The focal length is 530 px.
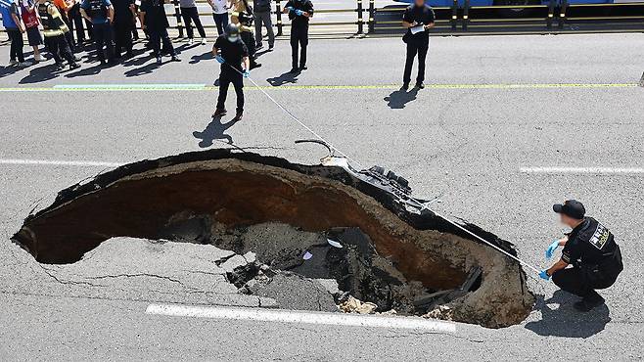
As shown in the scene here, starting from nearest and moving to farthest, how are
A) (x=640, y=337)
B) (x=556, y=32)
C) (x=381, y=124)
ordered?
(x=640, y=337) → (x=381, y=124) → (x=556, y=32)

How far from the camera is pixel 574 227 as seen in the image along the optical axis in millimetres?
4836

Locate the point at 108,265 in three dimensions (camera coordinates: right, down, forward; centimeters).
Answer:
(-237, 94, 591)

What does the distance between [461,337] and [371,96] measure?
6.73 m

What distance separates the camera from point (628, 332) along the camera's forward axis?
4766 mm

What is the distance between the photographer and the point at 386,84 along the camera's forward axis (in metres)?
11.4

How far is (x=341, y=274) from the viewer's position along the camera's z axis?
7.02 metres

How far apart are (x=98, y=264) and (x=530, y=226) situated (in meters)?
5.01

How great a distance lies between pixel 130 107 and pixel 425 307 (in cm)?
717

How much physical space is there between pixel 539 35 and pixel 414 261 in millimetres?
11005

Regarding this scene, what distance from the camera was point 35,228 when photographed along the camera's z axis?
22.5 feet

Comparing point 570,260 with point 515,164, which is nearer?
point 570,260

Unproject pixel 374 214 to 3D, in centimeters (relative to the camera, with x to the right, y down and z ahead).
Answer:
(68, 44, 695)

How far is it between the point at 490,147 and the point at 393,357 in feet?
15.5

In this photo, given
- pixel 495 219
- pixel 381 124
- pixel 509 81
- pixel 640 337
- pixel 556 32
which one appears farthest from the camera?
pixel 556 32

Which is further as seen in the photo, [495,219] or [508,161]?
[508,161]

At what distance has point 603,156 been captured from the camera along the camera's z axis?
7965 mm

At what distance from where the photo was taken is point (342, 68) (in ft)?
41.4

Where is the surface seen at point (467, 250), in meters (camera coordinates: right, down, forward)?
(1.70, 0.82, 6.23)

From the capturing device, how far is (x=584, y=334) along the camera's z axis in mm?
4770

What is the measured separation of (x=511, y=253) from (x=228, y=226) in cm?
417

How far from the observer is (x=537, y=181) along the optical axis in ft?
24.2

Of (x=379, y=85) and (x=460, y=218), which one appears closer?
(x=460, y=218)
